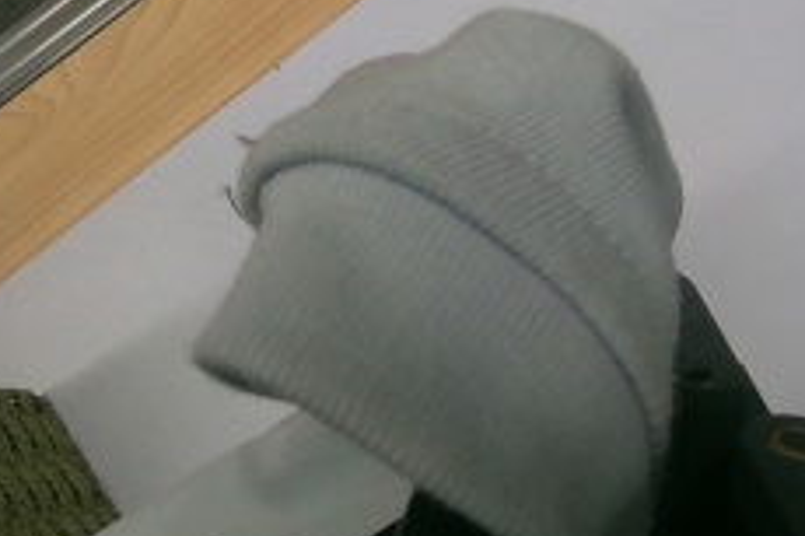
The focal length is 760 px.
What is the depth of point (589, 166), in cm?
7.9
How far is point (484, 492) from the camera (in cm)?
6.7
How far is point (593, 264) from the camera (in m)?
0.08
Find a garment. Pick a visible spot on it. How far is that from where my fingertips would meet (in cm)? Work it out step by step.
Where the fingertips would meet: at (583, 331), depth ≈ 11.4 cm
Garment: at (449, 310), depth ≈ 7.0 cm
Forward = object depth − fingertip depth = 7.0 − 11.4 = -4.4 cm
Right of the fingertips ≈ -1.6 cm
Down from the fingertips ≈ -0.5 cm
Total distance = √(forward² + right² + down²) = √((-4.4)² + (-1.6)² + (-0.5)²) = 4.7 cm
